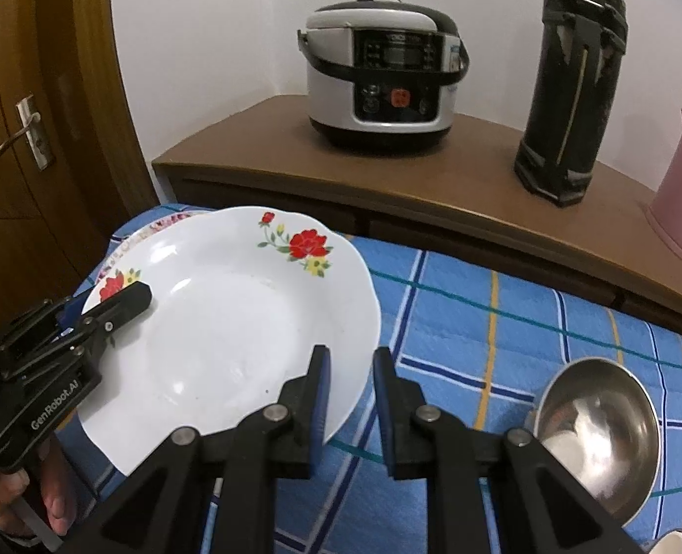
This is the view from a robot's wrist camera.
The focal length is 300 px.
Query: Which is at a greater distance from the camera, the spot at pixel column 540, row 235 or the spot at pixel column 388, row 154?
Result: I'd go with the spot at pixel column 388, row 154.
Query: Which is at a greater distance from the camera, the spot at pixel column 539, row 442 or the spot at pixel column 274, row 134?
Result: I'd go with the spot at pixel column 274, row 134.
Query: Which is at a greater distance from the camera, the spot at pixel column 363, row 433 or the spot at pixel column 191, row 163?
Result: I'd go with the spot at pixel column 191, row 163.
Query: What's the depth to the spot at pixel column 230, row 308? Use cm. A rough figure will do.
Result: Somewhere near 17 cm.
